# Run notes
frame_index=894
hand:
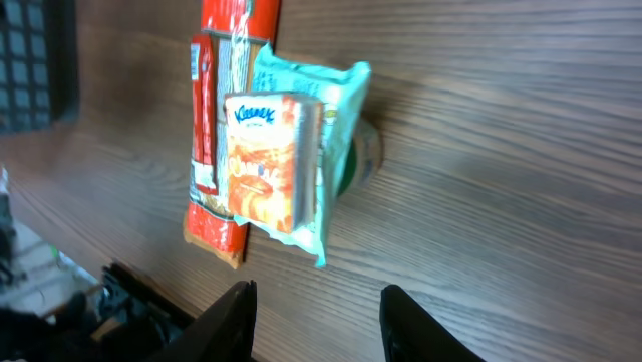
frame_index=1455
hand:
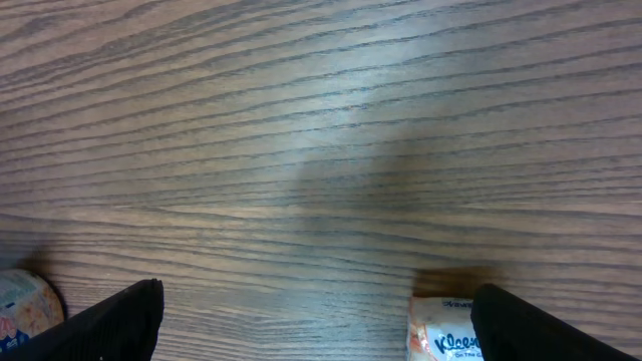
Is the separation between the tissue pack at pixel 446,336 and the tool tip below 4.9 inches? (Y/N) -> Y
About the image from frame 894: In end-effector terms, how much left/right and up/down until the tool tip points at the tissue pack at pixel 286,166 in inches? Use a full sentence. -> In the plane normal to the approach direction, the tool must move to align with the tissue pack at pixel 286,166 by 0.7 inches left and 0.3 inches up.
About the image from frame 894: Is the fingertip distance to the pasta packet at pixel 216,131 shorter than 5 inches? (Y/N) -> N
